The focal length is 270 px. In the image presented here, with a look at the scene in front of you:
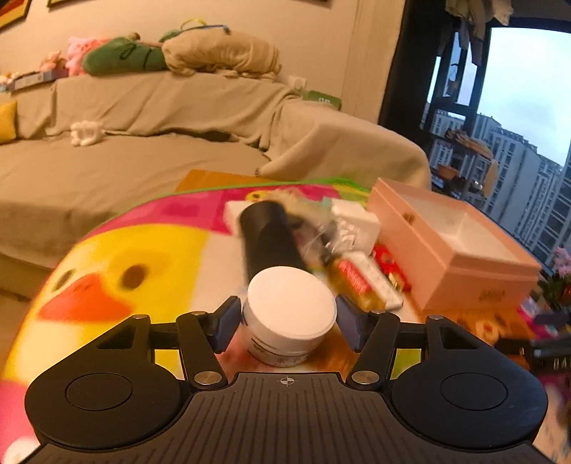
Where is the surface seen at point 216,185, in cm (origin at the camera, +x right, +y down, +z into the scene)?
(-11.0, -8.0, 40.6)

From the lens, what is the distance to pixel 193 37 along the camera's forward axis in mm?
769

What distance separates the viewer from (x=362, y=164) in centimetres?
48.9

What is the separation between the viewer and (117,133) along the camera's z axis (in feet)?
2.792

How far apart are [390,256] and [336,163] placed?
0.841 feet

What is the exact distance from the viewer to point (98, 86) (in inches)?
30.47

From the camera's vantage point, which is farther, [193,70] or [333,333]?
[193,70]

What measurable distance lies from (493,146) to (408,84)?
197.7cm

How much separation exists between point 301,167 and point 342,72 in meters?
0.979

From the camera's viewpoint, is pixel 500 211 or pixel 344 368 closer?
pixel 344 368

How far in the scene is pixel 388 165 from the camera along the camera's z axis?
1.616 feet

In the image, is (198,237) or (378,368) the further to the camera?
(198,237)

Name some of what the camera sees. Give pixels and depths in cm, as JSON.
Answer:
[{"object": "white-lidded jar", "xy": [291, 311], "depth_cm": 13.7}]

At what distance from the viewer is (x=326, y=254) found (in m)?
0.237

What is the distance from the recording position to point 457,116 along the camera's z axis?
226.4 cm

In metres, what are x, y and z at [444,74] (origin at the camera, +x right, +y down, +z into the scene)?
(1.810, -1.854, 2.259)

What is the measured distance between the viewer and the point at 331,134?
17.97 inches

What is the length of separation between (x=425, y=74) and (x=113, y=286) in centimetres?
116.5
